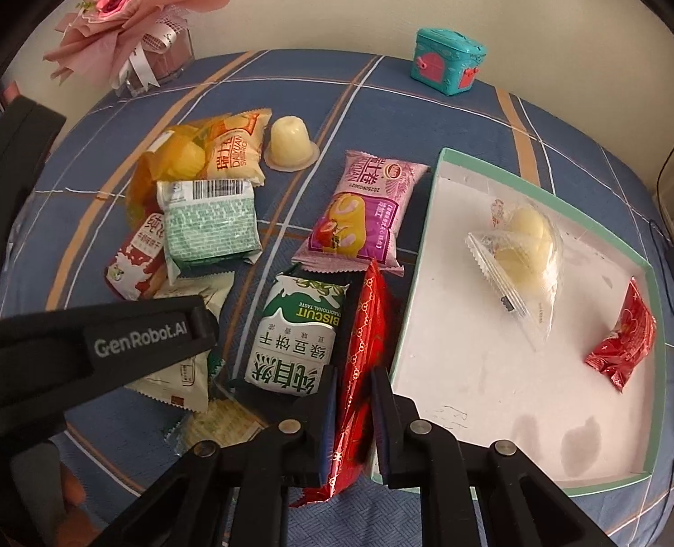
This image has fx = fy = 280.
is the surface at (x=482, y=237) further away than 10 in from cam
no

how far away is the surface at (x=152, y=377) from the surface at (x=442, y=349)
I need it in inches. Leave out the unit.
7

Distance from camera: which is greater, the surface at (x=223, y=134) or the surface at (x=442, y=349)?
surface at (x=223, y=134)

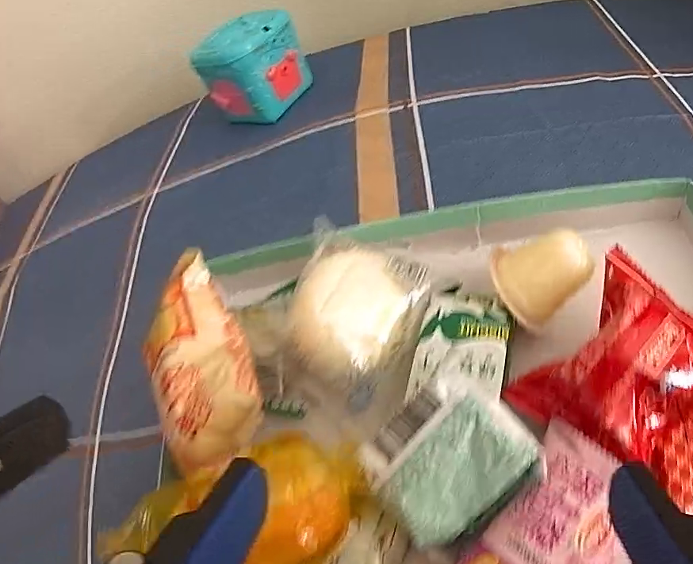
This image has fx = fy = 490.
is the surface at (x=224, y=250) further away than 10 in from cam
yes

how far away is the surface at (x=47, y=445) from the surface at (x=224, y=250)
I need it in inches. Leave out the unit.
9

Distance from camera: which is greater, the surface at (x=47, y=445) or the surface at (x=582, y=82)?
surface at (x=582, y=82)

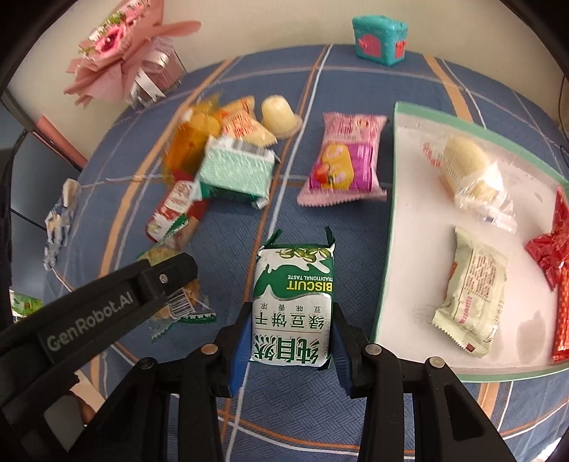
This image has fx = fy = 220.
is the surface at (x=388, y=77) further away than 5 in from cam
yes

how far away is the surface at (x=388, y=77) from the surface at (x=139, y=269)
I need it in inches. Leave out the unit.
14

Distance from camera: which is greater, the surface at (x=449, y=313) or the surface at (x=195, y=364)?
surface at (x=449, y=313)

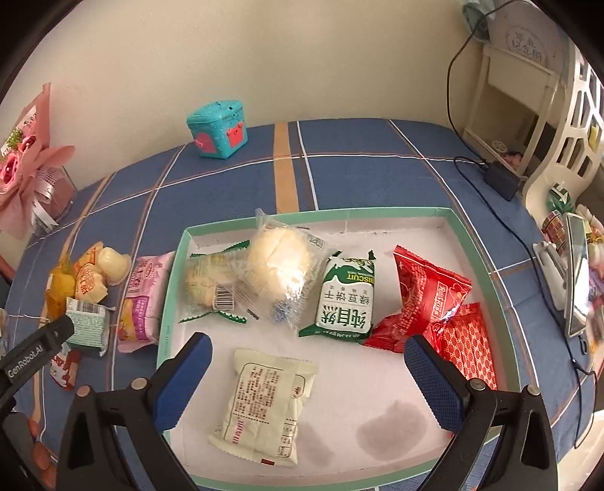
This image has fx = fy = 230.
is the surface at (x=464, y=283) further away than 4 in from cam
yes

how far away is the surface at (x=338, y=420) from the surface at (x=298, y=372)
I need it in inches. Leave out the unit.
2

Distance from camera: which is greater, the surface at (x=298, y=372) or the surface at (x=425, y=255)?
surface at (x=425, y=255)

